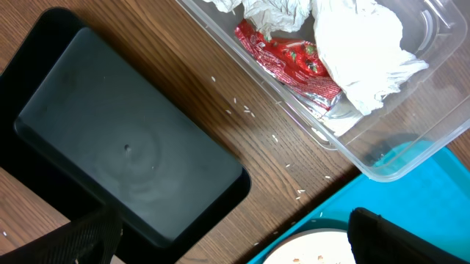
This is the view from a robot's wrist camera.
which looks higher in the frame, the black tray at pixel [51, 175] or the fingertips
the black tray at pixel [51, 175]

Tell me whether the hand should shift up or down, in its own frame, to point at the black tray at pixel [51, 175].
down

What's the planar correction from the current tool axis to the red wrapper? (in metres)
0.051 m right; 0.035 m up

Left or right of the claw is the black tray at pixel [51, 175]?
left

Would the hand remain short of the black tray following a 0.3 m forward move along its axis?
nope

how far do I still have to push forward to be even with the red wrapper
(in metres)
approximately 0.173 m

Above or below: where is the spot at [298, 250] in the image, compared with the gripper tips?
below

